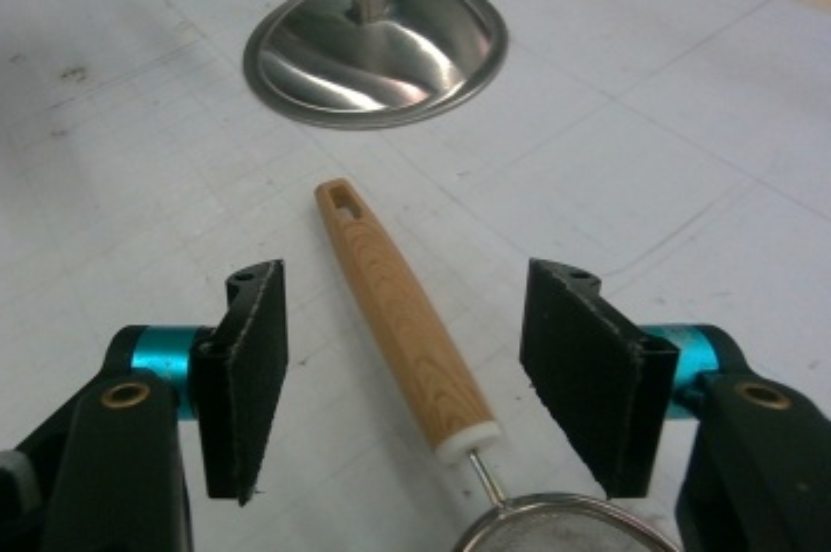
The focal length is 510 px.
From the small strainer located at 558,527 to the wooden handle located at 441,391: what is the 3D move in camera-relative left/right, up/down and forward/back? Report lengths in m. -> Left 0.031 m, up 0.035 m and forward 0.007 m
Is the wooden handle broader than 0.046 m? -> No
